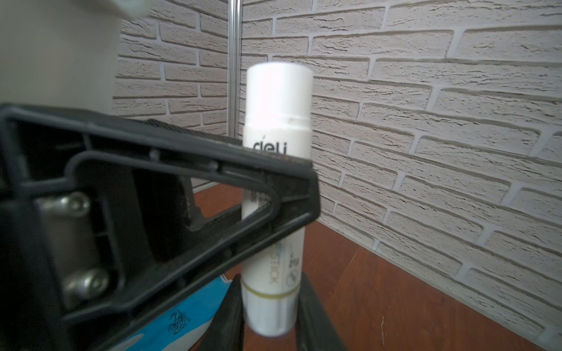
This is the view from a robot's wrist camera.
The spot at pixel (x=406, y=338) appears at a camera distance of 0.352 metres.
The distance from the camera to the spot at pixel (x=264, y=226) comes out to 0.062 metres.
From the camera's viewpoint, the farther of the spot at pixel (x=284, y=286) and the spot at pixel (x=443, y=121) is the spot at pixel (x=443, y=121).
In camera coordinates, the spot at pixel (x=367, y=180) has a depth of 0.536 metres.
